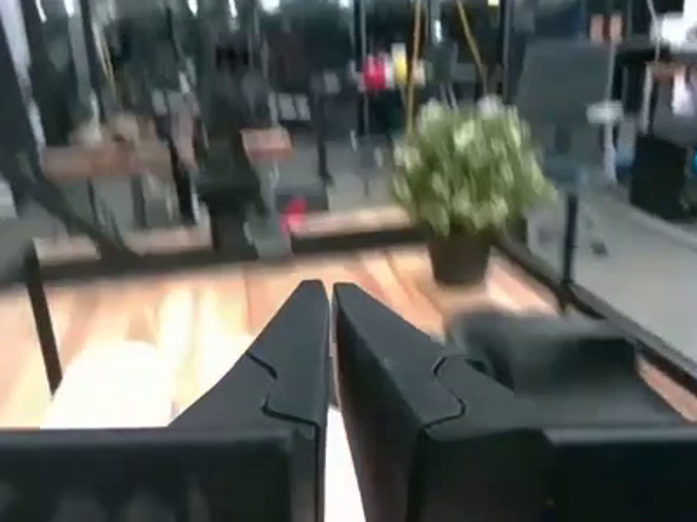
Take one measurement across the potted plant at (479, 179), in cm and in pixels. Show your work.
Real size ≈ 15.7 cm
Endpoints: (407, 214), (536, 152)
Apparent size = √((536 − 407)² + (214 − 152)²) = 143 px
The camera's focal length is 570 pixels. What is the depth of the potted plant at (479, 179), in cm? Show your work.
Distance = focal length × real size / apparent size = 570 × 15.7 / 143 = 62.6 cm
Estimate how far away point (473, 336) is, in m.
0.429
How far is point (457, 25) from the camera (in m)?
4.636
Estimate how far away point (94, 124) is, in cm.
222.4
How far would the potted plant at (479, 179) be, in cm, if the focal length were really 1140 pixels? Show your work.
Distance = focal length × real size / apparent size = 1140 × 15.7 / 143 = 125.2 cm
